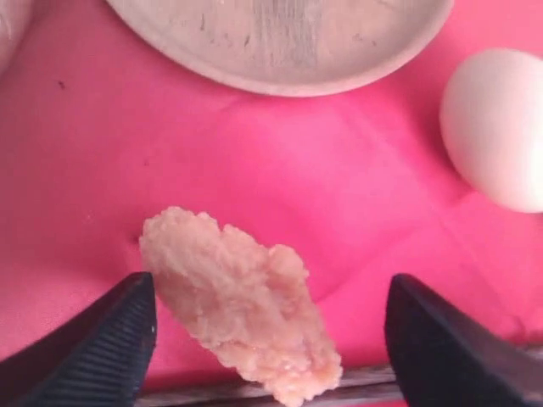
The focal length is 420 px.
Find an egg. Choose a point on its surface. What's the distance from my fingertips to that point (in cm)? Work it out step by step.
Where the fingertips would meet: at (275, 304), depth ≈ 12.0 cm
Egg: at (496, 127), depth ≈ 13.4 cm
Ahead = object depth - fingertip depth = 13.4 - 12.0 = 1.4 cm
Right of the fingertips ≈ 7.0 cm
Down from the fingertips ≈ -5.2 cm
Total distance = sqrt(ahead^2 + right^2 + down^2) = sqrt(1.4^2 + 7.0^2 + (-5.2)^2) = 8.8 cm
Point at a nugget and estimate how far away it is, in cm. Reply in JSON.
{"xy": [238, 306], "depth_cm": 10.9}
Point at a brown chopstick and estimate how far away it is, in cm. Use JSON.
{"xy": [193, 393], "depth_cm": 12.9}
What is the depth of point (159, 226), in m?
0.12
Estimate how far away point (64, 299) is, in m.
0.13
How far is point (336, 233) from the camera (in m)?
0.15
